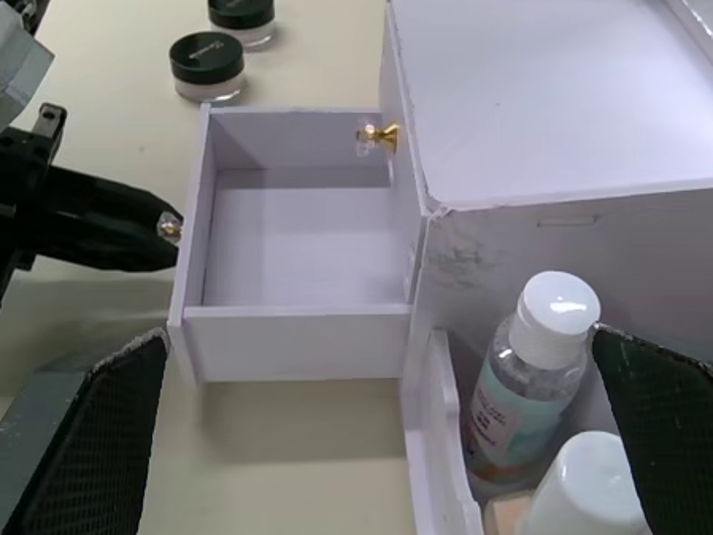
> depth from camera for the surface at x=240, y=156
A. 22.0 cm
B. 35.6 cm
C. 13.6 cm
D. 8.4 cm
B
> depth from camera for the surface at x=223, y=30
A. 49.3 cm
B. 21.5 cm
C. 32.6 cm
A
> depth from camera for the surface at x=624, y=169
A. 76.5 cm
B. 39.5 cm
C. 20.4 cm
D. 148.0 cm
C
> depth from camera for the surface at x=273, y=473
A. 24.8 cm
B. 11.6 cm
A
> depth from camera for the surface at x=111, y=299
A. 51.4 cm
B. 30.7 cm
B
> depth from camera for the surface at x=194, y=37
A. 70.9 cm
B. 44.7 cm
B
